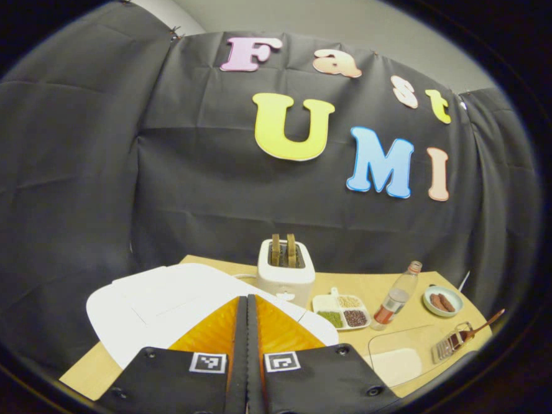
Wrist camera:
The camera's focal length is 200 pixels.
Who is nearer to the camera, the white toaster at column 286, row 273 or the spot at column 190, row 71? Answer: the white toaster at column 286, row 273
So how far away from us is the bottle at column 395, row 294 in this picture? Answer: about 0.351 meters
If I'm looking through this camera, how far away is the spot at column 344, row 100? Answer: about 0.735 meters
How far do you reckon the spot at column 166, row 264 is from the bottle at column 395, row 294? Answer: about 0.872 meters
